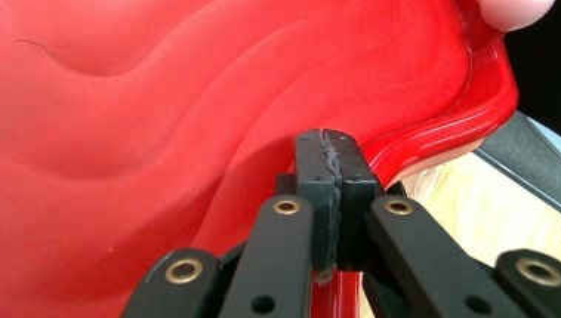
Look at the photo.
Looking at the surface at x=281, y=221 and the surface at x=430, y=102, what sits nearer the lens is the surface at x=281, y=221.
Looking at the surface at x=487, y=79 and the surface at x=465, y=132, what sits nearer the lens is the surface at x=465, y=132.
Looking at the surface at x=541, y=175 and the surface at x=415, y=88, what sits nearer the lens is the surface at x=415, y=88.
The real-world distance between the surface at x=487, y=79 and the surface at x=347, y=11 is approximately 8.0 cm.
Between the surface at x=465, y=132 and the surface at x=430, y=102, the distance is 2.4 cm.
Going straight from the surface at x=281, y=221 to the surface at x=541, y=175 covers 159.4 cm.
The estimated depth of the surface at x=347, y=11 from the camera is 13.6 cm.
